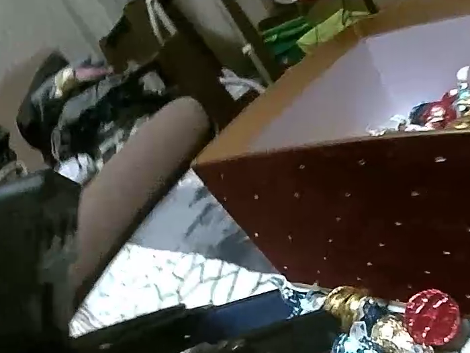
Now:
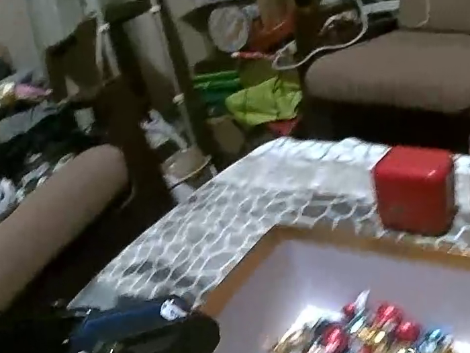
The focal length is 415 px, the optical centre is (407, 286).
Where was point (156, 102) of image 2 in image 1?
[227, 63]
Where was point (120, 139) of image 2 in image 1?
[192, 90]
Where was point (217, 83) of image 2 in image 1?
[285, 33]
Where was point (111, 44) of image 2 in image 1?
[163, 11]
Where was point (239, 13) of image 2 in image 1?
out of view
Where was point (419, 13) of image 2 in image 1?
out of view
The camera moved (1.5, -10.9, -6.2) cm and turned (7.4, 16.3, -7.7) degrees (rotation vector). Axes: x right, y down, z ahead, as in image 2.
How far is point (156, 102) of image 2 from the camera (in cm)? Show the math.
Same point in image 1: (227, 63)
Lens distortion: too large to triangulate
Estimated depth ≈ 127.8 cm
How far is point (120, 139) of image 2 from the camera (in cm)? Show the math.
Same point in image 1: (192, 90)
Lens distortion: too large to triangulate
Estimated depth ≈ 81.9 cm
